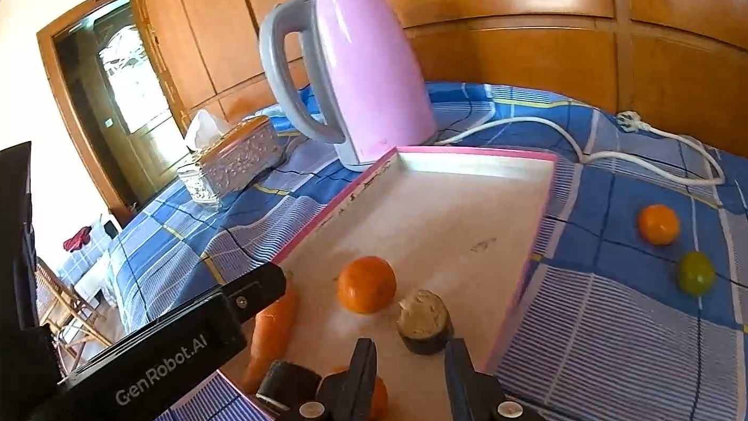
Moving the cloth at <603, 341> over to the cut slice requires a horizontal shift in the frame to the left.
Carrying the cut slice to the loose orange at <658, 225> means a horizontal move to the right in the frame.
